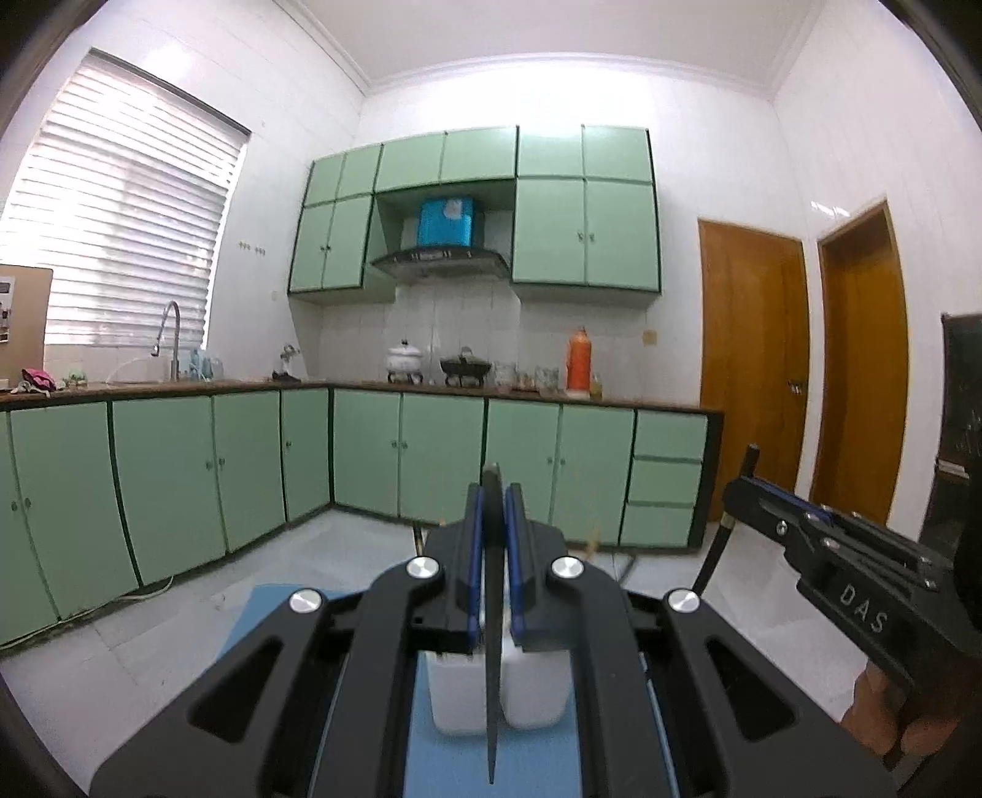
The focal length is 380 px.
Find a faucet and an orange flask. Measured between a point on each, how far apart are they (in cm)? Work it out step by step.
Faucet: pixel (175, 367), depth ≈ 131.8 cm
Orange flask: pixel (577, 356), depth ≈ 180.8 cm
Difference in the image plane ≈ 192.6 cm
Depth difference = 180.8 - 131.8 = 49.0 cm
Total distance = sqrt(difference in the image plane^2 + depth difference^2) = sqrt(192.6^2 + 49.0^2) = 198.7 cm
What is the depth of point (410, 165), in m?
1.982
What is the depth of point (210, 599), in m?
0.973
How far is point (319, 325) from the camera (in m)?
2.637
